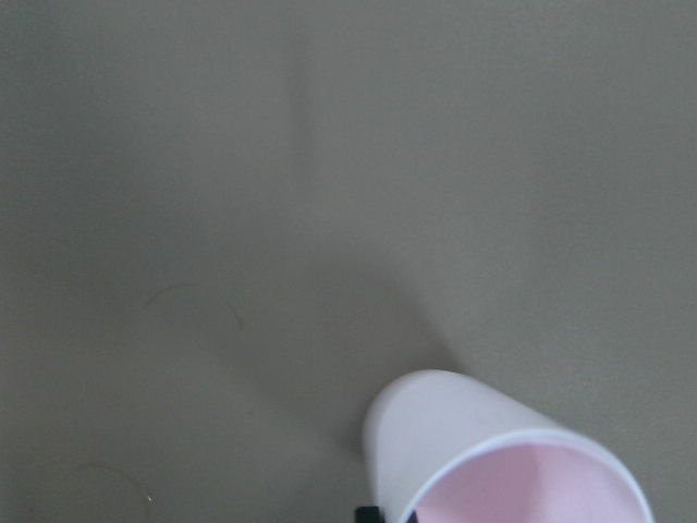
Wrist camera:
i need the depth for the point at (183, 371)
Use cm. Digits only. 21.6
Say the depth of the point at (455, 439). Use cm. Digits only. 16.6
how far away is the point at (455, 439) from the point at (183, 371)
Use cm. Digits only. 11.8
What depth would a depth sensor at the camera report for the point at (144, 116) in cm? Digits only. 20.7
The point at (442, 83) is how far from the camera in cm? Digits only. 21.2
Depth to the point at (0, 259), please. Use cm. Digits only. 20.9
What's the distance between the point at (591, 171) and the point at (144, 116) in cm? Digits only. 19.0
Estimate how far from the lens the point at (534, 234) is. Use cm. Digits only. 21.9
